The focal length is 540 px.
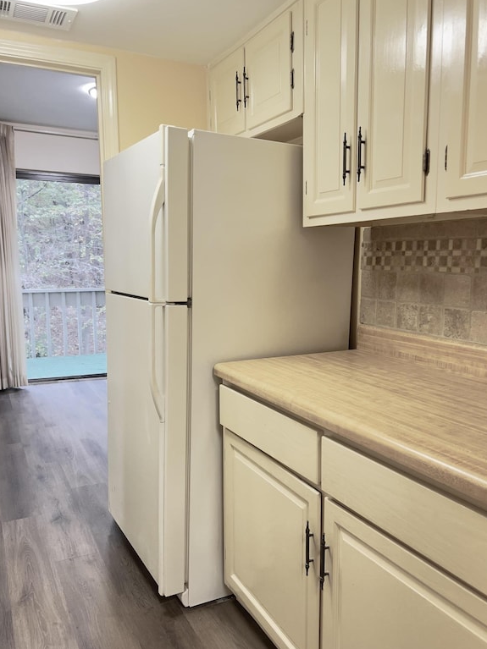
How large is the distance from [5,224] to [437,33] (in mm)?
4471

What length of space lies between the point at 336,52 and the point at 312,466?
128cm

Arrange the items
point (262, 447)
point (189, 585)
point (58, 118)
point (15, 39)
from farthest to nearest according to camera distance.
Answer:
1. point (58, 118)
2. point (15, 39)
3. point (189, 585)
4. point (262, 447)

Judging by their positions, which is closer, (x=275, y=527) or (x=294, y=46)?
(x=275, y=527)

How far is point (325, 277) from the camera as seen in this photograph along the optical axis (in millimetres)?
2091

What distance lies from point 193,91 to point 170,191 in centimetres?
119

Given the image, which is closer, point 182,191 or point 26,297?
point 182,191

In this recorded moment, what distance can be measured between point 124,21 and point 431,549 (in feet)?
7.35

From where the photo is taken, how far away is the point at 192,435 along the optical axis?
186 centimetres

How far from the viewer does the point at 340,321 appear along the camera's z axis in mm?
2161

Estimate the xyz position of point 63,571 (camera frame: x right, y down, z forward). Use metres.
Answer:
(-0.73, 1.00, 2.15)

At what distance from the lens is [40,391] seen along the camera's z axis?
514 cm

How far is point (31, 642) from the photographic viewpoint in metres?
1.74

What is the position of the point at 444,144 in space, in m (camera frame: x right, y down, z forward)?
(0.51, -0.46, 1.38)

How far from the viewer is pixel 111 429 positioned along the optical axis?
2428mm

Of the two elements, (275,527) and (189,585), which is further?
(189,585)

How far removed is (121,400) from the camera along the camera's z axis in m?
2.27

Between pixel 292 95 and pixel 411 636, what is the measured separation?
175 centimetres

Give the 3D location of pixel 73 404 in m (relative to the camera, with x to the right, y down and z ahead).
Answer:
(-1.49, 0.70, 4.71)

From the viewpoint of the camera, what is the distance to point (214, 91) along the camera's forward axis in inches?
104

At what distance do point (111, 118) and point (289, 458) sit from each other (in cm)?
186

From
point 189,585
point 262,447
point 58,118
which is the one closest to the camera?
point 262,447

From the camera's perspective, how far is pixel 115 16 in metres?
2.20
